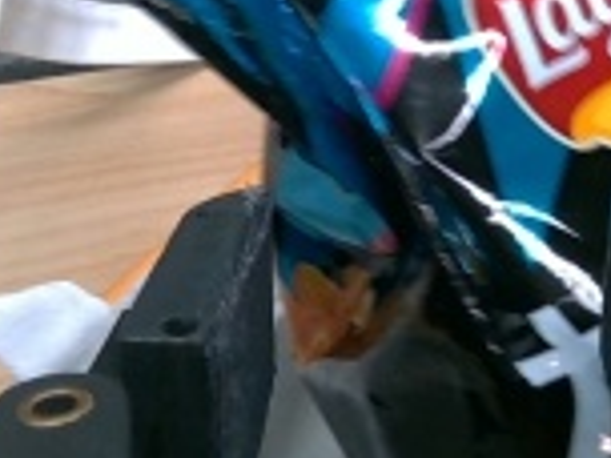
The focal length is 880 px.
Q: Estimate the real-world distance between the spot at pixel <504, 435> and the spot at pixel <130, 231>. Answer in millimeters. A rough figure will do.
A: 200
Q: Estimate depth: the spot at pixel <600, 214>. Answer in millimeters. A rough figure will do.
A: 107
Q: Estimate the distance between the camera and the spot at pixel <14, 134>. Answer in millimeters. A rough figure will do.
A: 321
Q: Does the gap between the lens and the spot at pixel <154, 58> exceed 600 mm? Reply YES or NO.
A: NO.
